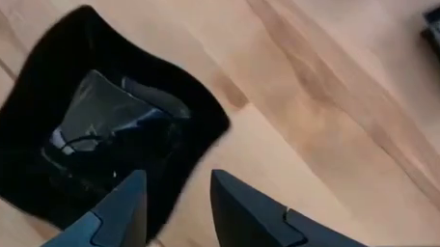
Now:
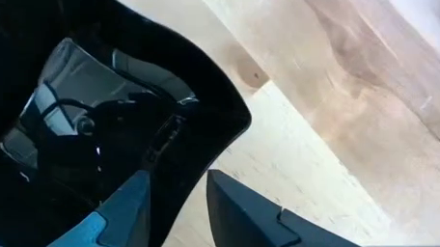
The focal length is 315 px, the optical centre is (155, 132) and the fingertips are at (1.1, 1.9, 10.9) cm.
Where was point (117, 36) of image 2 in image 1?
[129, 67]
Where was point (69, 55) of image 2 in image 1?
[96, 82]
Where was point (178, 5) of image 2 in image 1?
[179, 45]
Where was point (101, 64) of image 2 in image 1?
[119, 88]
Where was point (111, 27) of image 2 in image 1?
[125, 61]
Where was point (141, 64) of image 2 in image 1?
[146, 88]
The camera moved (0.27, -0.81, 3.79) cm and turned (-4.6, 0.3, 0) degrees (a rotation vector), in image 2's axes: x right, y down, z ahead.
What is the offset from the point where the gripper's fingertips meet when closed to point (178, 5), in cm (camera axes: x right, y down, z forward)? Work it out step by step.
Match in image 1: (179, 45)
Lens distortion: small, but the point shifts too little to triangulate reliably
Depth ≈ 12.5 cm
Right of the camera = (x - centre x) * depth / focal length = (178 - 155) * 12.5 / 315 = 0.9 cm
Down from the camera = (y - centre y) * depth / focal length = (5 - 132) * 12.5 / 315 = -5.0 cm
Offset = (right, down, depth) - fingertips = (0.9, -5.0, 12.5) - (1.1, 1.9, 10.9) = (-0.2, -6.9, 1.6) cm
Between the fingers? no
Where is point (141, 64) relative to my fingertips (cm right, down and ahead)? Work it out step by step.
Match in image 1: (146, 88)
Lens distortion: small
Corrected for the turn = (146, 88) rotated by (4.6, -0.3, 0) degrees = (144, 62)
Parallax in x = 144 - 141 = 3 px, too small to triangulate
Depth ≈ 11.6 cm
Right of the camera = (x - centre x) * depth / focal length = (141 - 155) * 11.6 / 315 = -0.5 cm
Down from the camera = (y - centre y) * depth / focal length = (64 - 132) * 11.6 / 315 = -2.5 cm
Offset = (right, down, depth) - fingertips = (-0.5, -2.5, 11.6) - (1.1, 1.9, 10.9) = (-1.6, -4.4, 0.7) cm
Between the fingers? no
